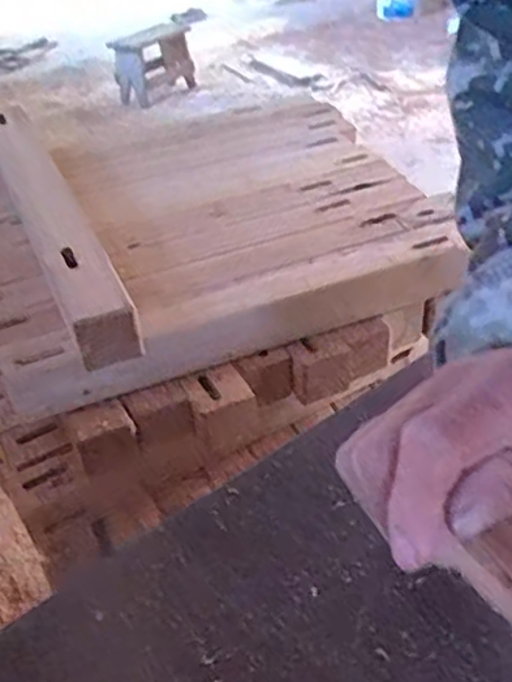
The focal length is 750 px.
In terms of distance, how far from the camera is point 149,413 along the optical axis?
2.141ft

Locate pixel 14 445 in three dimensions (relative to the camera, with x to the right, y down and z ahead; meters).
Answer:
(-0.220, 0.095, 0.670)

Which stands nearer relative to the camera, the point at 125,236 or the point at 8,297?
the point at 8,297

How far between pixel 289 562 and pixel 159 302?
0.360 metres

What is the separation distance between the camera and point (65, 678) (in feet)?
0.992

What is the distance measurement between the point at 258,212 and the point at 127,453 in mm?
291

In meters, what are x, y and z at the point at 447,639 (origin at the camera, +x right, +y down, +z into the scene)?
(0.081, 0.126, 0.311)

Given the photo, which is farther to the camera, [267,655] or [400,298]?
[400,298]

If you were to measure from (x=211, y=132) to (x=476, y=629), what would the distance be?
768mm

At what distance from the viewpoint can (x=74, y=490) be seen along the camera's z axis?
634 millimetres

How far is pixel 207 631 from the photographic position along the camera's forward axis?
1.049 feet

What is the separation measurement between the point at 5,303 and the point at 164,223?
7.42 inches

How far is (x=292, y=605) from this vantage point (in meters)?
0.327

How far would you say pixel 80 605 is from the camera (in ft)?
1.081

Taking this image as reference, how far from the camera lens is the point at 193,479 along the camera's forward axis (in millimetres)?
691

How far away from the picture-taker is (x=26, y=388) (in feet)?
1.952

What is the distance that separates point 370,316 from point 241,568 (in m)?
0.396

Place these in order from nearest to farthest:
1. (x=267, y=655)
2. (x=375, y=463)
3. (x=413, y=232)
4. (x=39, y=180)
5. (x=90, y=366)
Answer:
(x=375, y=463) → (x=267, y=655) → (x=90, y=366) → (x=413, y=232) → (x=39, y=180)

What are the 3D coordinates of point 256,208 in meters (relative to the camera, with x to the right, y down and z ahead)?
(0.000, -0.138, 0.796)

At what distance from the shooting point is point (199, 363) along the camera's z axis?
648 millimetres

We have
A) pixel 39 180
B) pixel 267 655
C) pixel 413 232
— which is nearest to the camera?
pixel 267 655

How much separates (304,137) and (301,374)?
0.373 metres
